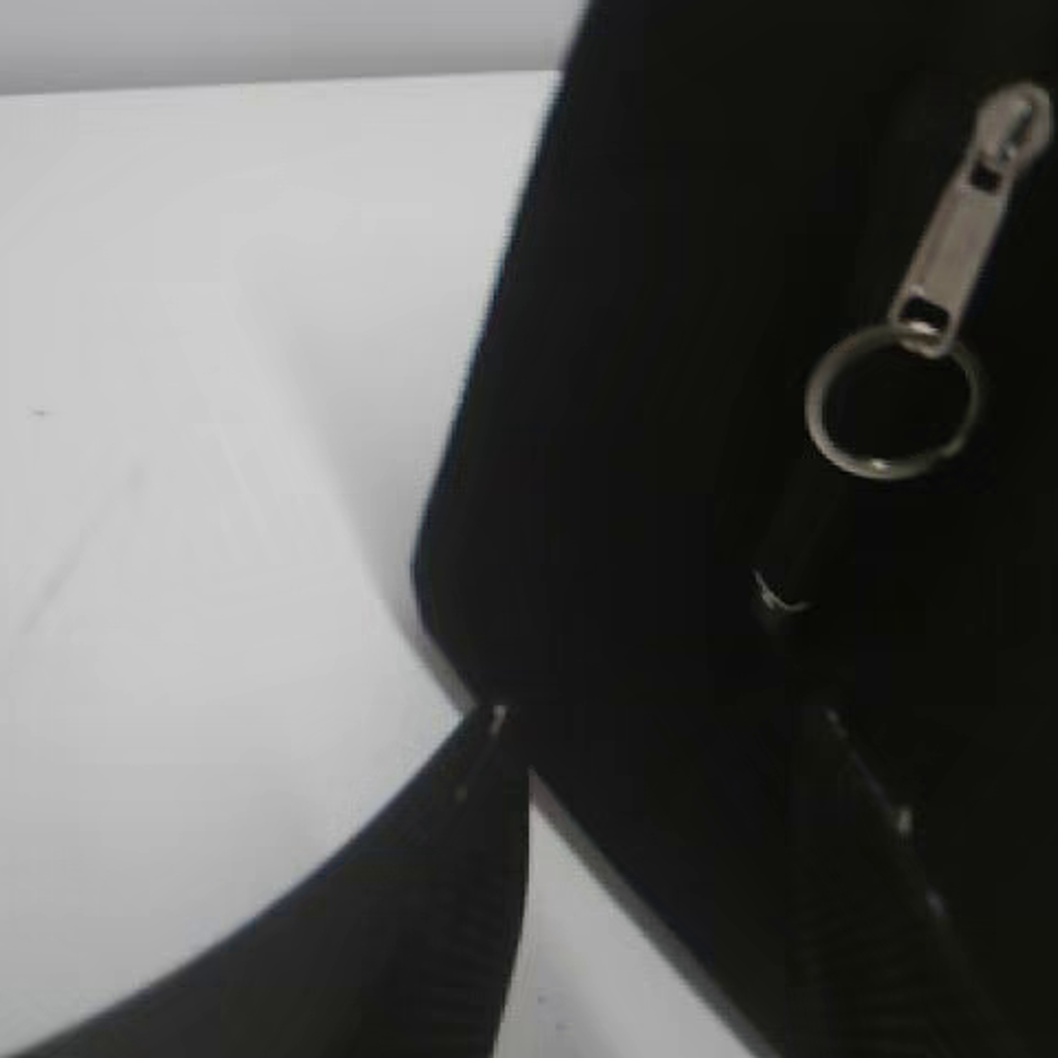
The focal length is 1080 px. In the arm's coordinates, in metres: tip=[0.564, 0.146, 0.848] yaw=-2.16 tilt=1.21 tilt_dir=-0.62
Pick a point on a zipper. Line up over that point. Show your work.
Zipper: at (957, 245)
Spot straight below the gripper: (605, 1056)
Error right in the picture ≈ 0.032 m
Error up in the picture ≈ 0.053 m
Picture right, in the arm's axes = (cos(yaw), sin(yaw)) = (cos(-2.16), sin(-2.16)) = (-0.556, -0.831)
Picture up, in the arm's axes = (-sin(yaw), cos(yaw)) = (0.831, -0.556)
Move = error right × picture right + error up × picture up = 0.032 × (-0.556, -0.831) + 0.053 × (0.831, -0.556) = (0.026, -0.056) m
New position = tip + move = (0.564, 0.146) + (0.026, -0.056) = (0.590, 0.090) m
Distance to move = √(0.026² + (-0.056)²) = 0.062 m
Lined up to begin with (within 0.02 m)? 0.062 ≥ 0.02, so no
